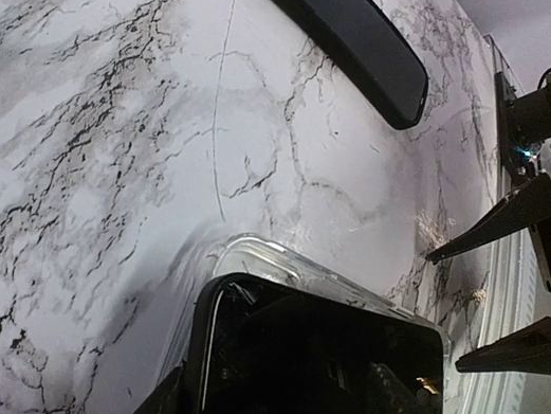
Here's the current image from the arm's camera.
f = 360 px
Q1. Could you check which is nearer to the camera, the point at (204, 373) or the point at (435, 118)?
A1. Should be the point at (204, 373).

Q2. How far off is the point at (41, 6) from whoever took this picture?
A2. 102 millimetres or so.

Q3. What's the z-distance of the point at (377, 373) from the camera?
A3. Its depth is about 86 millimetres.

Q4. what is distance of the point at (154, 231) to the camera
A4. Maybe 112 millimetres.

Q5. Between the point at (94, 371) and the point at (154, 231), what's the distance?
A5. Best guess: 49 millimetres.

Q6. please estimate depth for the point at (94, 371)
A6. 89 millimetres from the camera.

